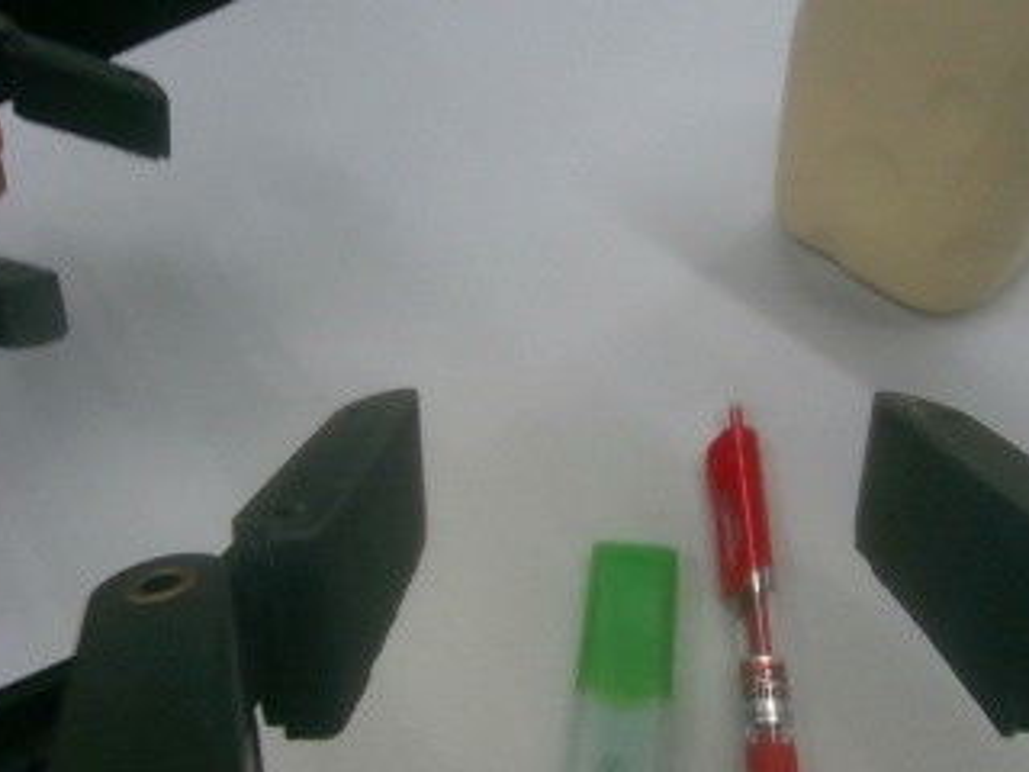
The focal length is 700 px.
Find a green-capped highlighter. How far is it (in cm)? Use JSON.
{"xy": [625, 644], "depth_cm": 17.5}
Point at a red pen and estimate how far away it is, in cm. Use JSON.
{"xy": [744, 548], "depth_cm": 19.0}
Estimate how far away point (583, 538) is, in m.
0.21
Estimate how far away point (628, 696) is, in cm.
16.8
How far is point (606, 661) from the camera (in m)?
0.17
